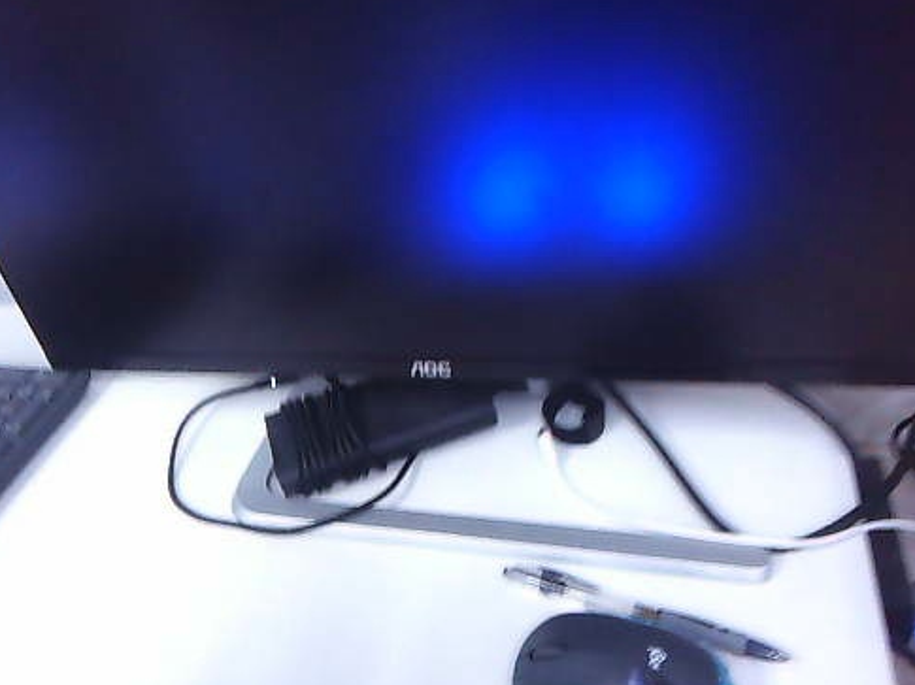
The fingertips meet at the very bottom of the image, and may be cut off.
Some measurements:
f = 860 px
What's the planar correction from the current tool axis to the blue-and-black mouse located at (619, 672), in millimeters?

Go 109 millimeters to the right and 239 millimeters down.

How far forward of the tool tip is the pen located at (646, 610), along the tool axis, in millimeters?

237 millimeters or so.

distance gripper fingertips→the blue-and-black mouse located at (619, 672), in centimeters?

32.3 centimeters away.

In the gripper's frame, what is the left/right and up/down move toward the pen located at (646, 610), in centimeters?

The in-plane displacement from the gripper axis to the pen located at (646, 610) amounts to 13.5 centimeters to the right and 25.6 centimeters down.

